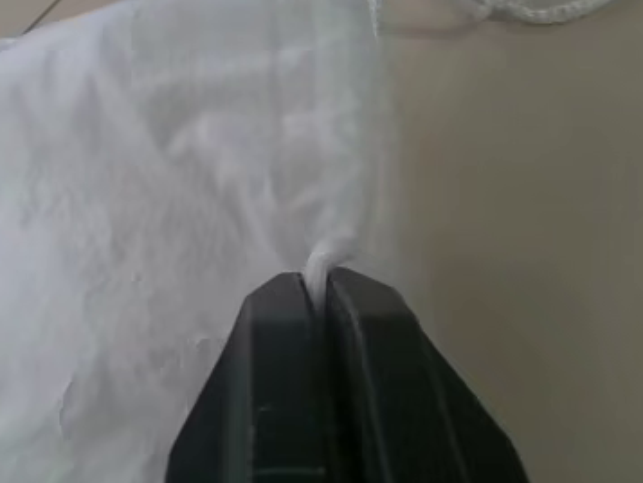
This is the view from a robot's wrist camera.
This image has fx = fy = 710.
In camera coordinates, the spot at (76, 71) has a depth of 132 mm.
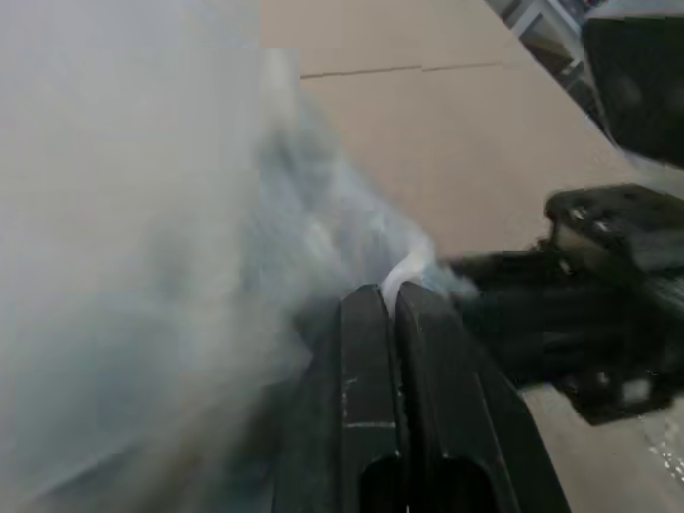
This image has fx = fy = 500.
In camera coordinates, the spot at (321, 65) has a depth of 306 mm.
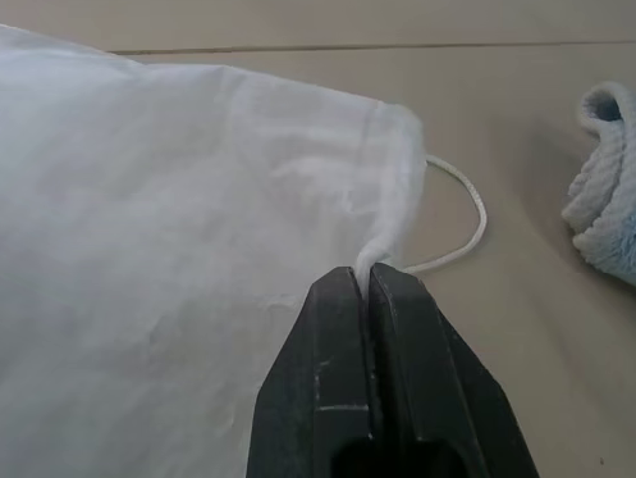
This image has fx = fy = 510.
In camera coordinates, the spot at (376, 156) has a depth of 128 mm.
